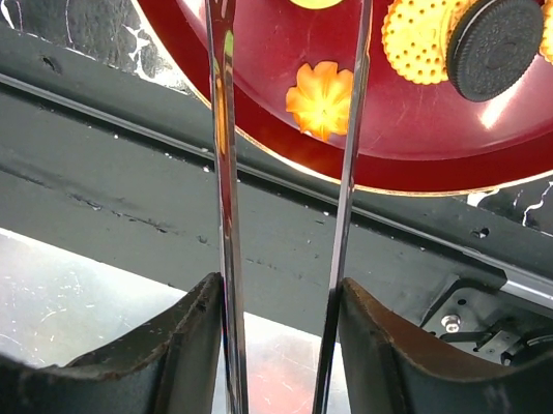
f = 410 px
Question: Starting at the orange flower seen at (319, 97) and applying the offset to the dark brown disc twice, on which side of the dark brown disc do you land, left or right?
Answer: Right.

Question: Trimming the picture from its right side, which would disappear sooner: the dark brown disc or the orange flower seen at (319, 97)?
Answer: The dark brown disc.

